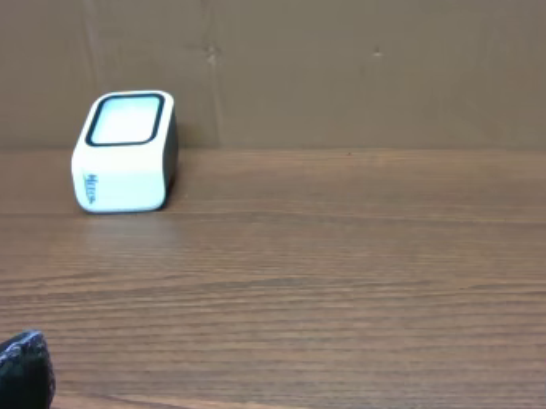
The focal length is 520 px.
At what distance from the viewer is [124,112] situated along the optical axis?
1.782ft

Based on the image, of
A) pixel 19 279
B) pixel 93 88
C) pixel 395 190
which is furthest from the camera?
pixel 93 88

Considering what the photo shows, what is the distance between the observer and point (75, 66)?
630mm

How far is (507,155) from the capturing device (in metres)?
0.575

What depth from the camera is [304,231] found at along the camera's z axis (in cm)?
46.9

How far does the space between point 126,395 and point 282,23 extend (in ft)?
1.347

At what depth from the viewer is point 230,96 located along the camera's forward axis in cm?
61.8

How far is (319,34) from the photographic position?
564 mm

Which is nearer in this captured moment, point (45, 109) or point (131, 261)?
point (131, 261)

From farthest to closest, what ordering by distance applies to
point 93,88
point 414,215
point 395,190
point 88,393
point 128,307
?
point 93,88, point 395,190, point 414,215, point 128,307, point 88,393

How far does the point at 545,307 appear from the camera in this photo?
0.359 m

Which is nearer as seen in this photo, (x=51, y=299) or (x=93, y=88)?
(x=51, y=299)

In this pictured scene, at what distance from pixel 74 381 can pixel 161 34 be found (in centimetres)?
40.1

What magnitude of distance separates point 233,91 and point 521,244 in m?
0.359

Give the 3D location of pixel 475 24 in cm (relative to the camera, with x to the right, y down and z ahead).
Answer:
(21.7, -19.3, 53.2)

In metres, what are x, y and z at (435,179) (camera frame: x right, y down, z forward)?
(0.172, -0.027, 0.537)

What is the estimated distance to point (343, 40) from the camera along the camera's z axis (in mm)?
564

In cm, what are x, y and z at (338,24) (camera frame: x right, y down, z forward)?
(7.2, -19.9, 55.6)

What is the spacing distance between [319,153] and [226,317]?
290 millimetres

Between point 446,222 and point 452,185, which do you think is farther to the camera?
point 452,185

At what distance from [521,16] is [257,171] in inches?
12.96

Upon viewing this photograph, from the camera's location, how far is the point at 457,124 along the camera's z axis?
58.8 cm

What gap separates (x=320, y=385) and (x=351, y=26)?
0.391 meters
